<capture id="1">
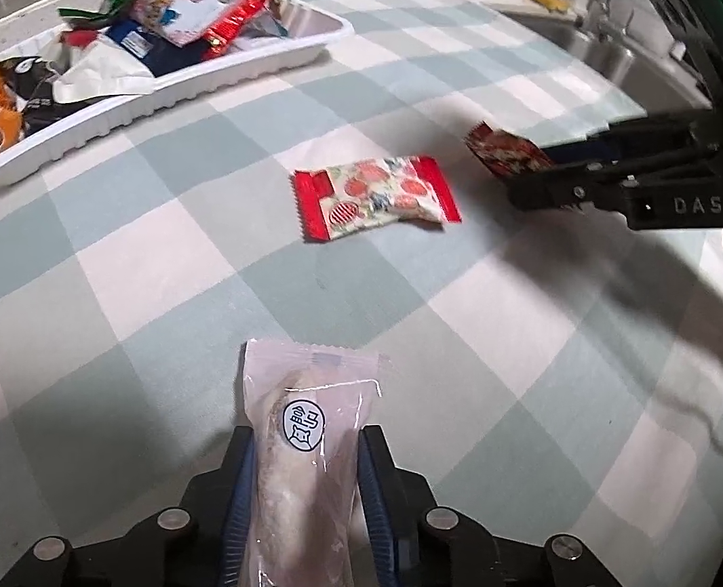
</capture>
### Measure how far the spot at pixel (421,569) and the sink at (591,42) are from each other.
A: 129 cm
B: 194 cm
A

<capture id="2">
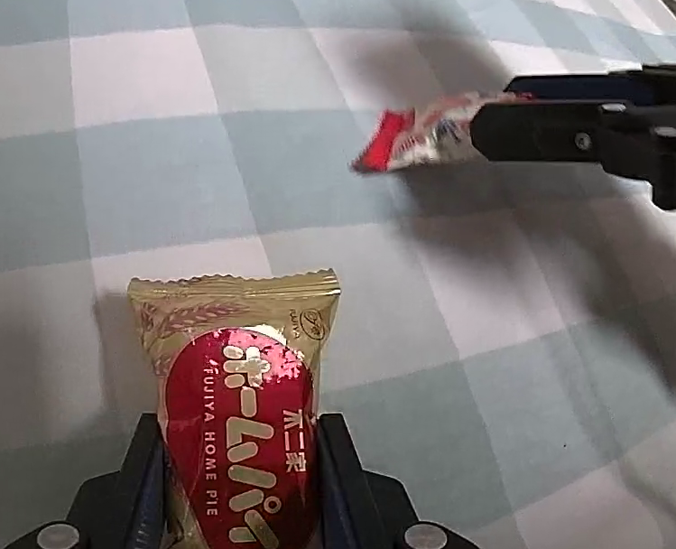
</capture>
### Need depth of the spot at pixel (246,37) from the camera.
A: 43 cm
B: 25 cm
B

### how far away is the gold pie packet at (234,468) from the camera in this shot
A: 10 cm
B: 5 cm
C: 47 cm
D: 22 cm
A

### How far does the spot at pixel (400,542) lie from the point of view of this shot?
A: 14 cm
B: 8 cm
B

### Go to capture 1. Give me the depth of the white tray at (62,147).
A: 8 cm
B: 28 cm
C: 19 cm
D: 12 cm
C

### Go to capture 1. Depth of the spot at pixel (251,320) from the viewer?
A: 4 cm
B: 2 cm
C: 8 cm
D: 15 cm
D

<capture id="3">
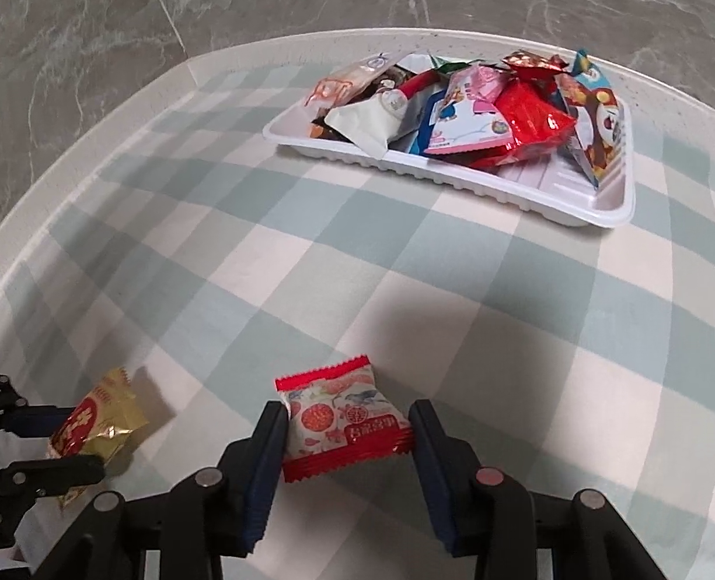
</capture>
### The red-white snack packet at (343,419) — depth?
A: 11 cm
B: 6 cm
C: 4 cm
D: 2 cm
A

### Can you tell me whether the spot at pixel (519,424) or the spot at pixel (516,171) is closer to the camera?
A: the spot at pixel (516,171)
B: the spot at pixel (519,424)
B

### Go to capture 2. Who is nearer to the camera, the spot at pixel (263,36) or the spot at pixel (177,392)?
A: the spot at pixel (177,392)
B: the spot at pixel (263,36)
A

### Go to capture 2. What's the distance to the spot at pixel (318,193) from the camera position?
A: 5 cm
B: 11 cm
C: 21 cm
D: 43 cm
C

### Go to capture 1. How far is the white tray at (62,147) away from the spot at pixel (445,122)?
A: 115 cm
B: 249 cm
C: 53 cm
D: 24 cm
D

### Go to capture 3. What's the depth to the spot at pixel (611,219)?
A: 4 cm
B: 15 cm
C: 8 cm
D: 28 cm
B

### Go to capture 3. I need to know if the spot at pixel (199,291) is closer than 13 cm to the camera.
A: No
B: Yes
A

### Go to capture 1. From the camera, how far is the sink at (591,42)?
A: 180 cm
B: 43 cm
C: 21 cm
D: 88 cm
D

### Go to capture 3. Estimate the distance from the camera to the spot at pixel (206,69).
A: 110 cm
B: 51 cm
B

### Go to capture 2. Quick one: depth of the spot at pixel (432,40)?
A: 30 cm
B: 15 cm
A

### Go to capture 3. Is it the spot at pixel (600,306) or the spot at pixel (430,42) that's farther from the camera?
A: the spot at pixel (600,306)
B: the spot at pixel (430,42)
B

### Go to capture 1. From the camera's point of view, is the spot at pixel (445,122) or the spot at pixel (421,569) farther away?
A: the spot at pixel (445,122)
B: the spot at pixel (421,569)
A

